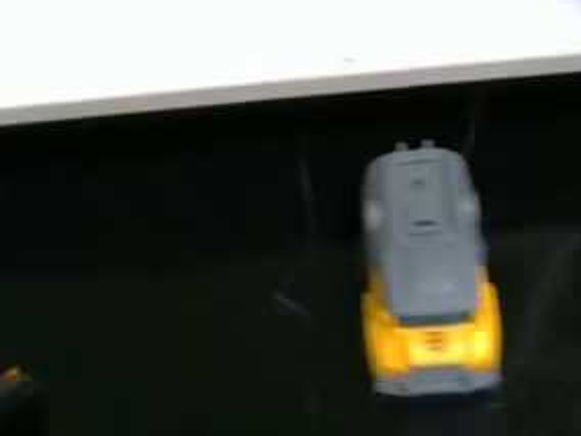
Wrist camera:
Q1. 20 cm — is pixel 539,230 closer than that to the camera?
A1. No.

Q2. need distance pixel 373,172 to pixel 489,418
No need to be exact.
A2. Around 13 cm.

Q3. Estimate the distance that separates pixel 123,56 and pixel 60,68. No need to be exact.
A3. Around 3 cm.

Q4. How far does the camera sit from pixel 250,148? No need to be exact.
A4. Around 40 cm.

